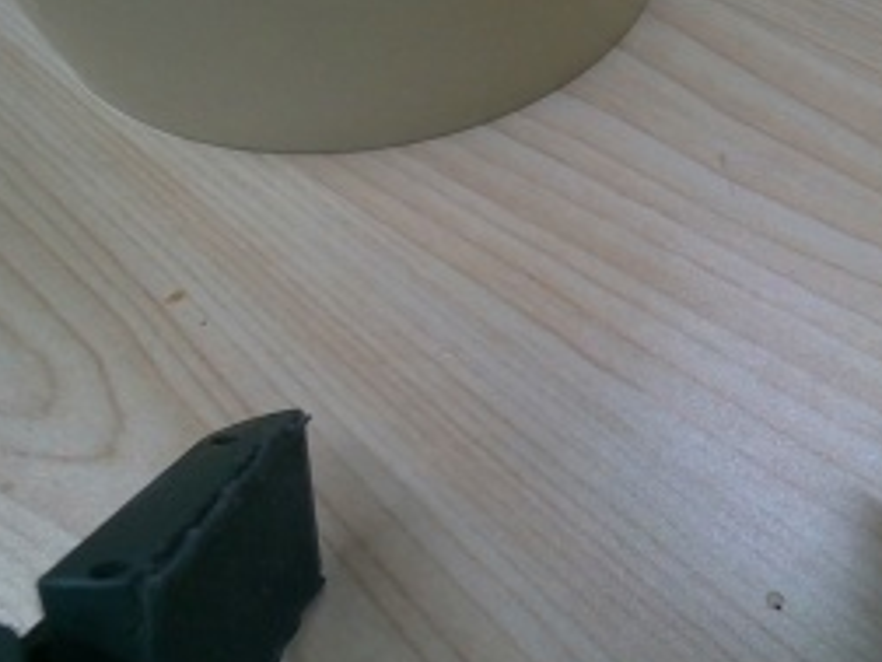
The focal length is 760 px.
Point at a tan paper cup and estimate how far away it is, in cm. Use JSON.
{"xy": [260, 61], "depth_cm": 12.0}
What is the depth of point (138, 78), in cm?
12.9
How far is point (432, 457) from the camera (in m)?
0.109
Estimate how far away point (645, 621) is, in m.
0.098
